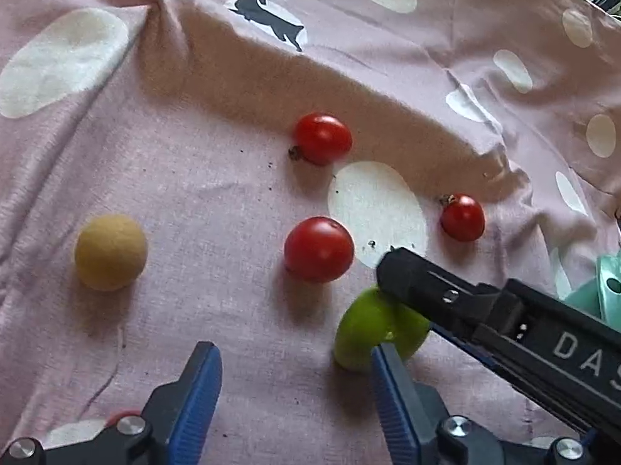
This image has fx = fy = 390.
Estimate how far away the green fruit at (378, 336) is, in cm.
15.1
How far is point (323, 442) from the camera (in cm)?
13.7
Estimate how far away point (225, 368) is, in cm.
13.4
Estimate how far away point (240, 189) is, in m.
0.17
